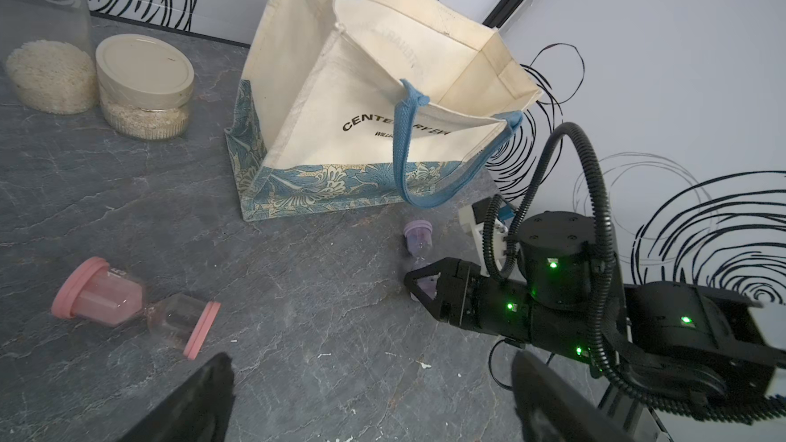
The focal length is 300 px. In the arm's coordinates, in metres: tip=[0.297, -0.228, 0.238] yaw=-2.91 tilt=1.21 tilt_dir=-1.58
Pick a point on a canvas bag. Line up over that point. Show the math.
Canvas bag: pixel (316, 85)
Spot straight below the gripper: (227, 413)
Gap right in the picture ≈ -0.022 m, after correcting for the viewing angle (in raw pixels, the point is right of the landing spot)
Gap up in the picture ≈ 0.181 m
Picture right, in the arm's axes = (cos(yaw), sin(yaw)) = (cos(-2.91), sin(-2.91)) = (-0.973, -0.230)
Picture up, in the arm's axes = (-sin(yaw), cos(yaw)) = (0.230, -0.973)
Move = gap right · picture right + gap up · picture up = -0.022 · (-0.973, -0.230) + 0.181 · (0.230, -0.973) = (0.063, -0.171) m
Goal = tip + move = (0.297, -0.228) + (0.063, -0.171) = (0.360, -0.399) m
Length of the move = √(0.063² + (-0.171)²) = 0.182 m
Lined up before the move (within 0.02 m)? 0.182 ≥ 0.02, so no
